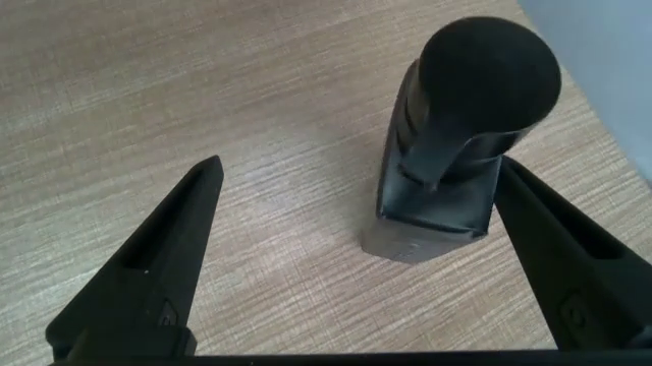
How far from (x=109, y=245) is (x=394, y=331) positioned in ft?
0.545

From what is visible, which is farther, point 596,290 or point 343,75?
point 343,75

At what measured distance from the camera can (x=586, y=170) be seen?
22.1 cm

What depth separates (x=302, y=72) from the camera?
8.63 inches

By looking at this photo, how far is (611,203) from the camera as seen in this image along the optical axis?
21.7cm

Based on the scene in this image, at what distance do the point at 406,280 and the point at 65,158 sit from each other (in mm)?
210

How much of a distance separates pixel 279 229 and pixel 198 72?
0.113 meters

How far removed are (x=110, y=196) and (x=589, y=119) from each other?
32.1 centimetres

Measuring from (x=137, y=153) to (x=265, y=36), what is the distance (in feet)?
0.369

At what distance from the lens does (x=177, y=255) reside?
0.083 metres

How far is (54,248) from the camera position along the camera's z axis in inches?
7.03

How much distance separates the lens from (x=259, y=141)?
0.204 meters

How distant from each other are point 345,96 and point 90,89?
158 millimetres

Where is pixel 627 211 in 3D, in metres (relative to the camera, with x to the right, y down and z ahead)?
(0.208, 0.023, 0.216)

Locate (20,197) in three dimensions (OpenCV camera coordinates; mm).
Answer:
(-166, 11, 182)

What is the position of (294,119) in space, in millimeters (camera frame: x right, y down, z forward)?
(-16, -38, 211)

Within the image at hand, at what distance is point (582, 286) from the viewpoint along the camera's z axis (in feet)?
0.238

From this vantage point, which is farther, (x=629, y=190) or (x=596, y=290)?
(x=629, y=190)

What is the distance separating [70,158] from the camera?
0.622 ft

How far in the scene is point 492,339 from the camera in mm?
187

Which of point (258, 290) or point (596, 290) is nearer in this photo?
point (596, 290)
